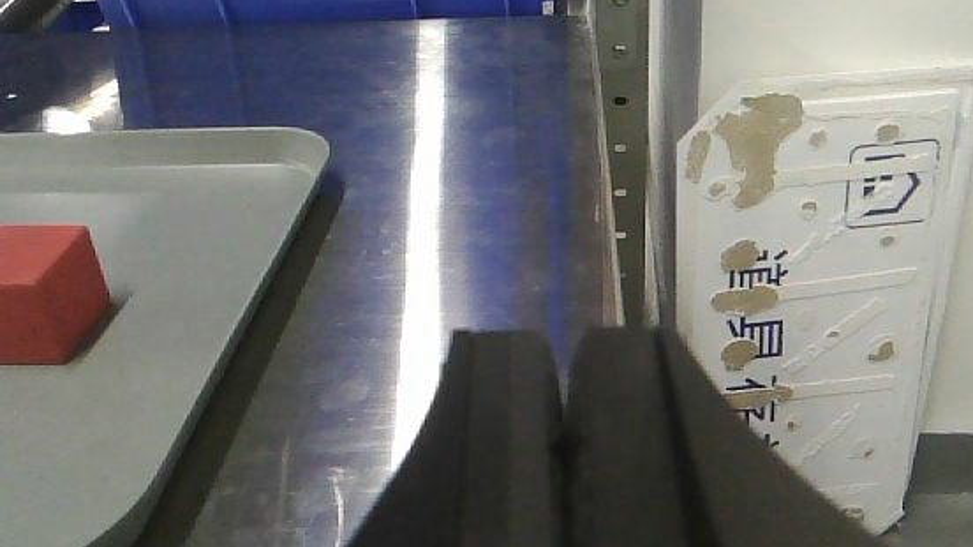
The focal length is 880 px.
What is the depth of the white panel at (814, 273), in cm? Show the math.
True size ≈ 30.1 cm
Opposite edges: (675, 247), (945, 299)
Apparent size = √((945 - 675)² + (299 - 247)²) = 275 px
Distance from the camera = focal length · true size / apparent size = 880 · 30.1 / 275 = 96.3 cm
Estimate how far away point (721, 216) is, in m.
0.880
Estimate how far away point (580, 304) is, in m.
0.328
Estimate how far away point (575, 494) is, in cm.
8.2
